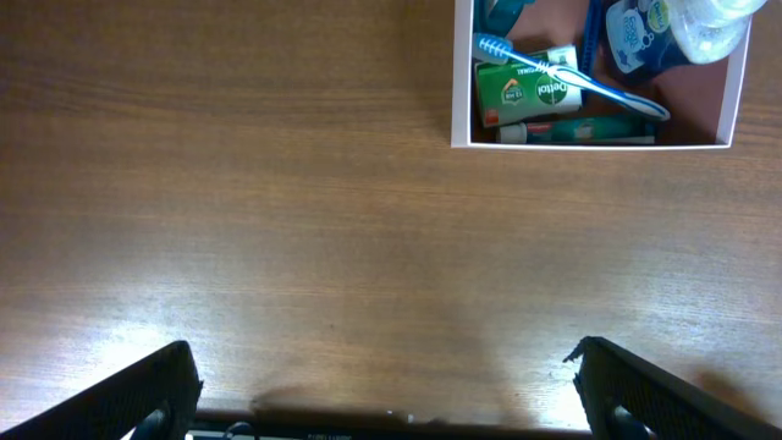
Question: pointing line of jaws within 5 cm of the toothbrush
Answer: No

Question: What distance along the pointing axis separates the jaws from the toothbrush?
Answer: About 28.1 cm

